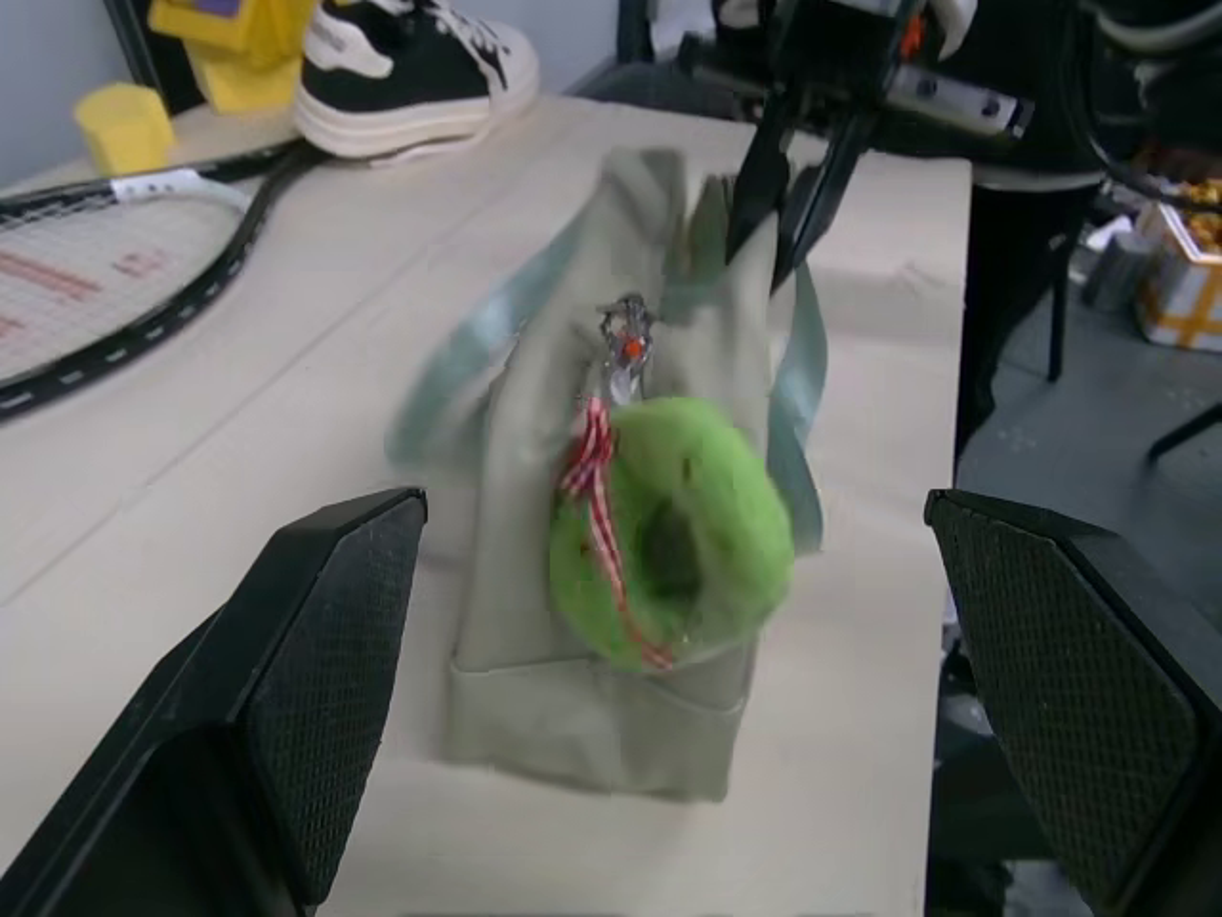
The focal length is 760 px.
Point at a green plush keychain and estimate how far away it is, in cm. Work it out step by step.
Location: (642, 583)
Endpoints: (672, 398), (672, 665)
Span in pixels = 665 - 398 = 267 px
Real span ≈ 7.0 cm
Depth = focal length · real span / span in pixels = 760 · 7.0 / 267 = 19.9 cm
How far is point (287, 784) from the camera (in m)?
0.06
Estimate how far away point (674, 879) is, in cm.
23.8
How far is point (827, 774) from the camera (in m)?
0.26
